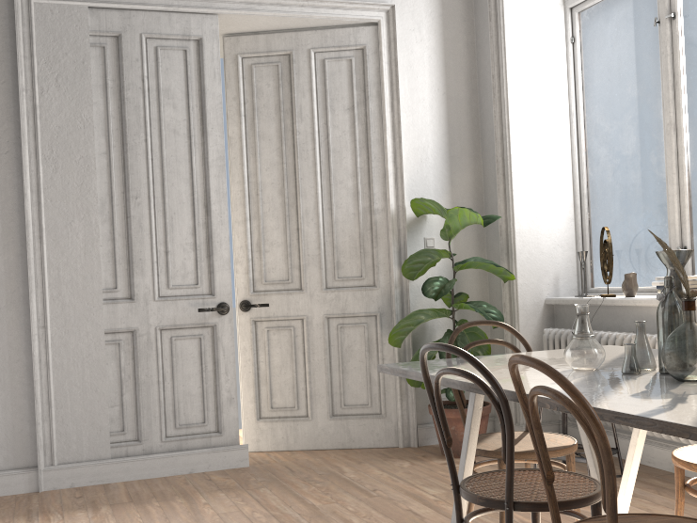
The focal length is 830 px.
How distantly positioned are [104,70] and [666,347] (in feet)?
12.3

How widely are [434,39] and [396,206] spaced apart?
1170 mm

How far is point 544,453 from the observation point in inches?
85.1

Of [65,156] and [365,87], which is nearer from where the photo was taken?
[65,156]

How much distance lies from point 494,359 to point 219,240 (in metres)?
2.37

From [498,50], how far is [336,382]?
2.43 meters

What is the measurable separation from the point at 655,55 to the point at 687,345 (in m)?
3.05

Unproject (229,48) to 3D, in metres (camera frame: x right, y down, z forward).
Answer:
(-0.80, -1.43, 5.62)

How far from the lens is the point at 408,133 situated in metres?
5.62

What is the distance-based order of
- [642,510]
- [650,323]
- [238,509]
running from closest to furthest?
[642,510]
[238,509]
[650,323]

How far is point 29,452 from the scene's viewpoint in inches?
184

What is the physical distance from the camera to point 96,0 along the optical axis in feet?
16.1

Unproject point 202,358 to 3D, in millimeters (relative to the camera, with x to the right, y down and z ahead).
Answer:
(-900, 600, 5093)

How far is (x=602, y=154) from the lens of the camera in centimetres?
541

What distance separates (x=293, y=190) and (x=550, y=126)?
5.73 ft

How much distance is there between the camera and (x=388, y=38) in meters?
5.58

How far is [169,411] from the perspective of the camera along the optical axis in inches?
198

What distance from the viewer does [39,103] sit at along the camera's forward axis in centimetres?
478

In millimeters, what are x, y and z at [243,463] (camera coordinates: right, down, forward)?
(-651, 1247, 5094)

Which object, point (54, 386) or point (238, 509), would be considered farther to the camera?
point (54, 386)

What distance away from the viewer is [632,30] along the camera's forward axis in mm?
5120

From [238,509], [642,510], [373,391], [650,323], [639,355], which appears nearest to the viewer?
[639,355]
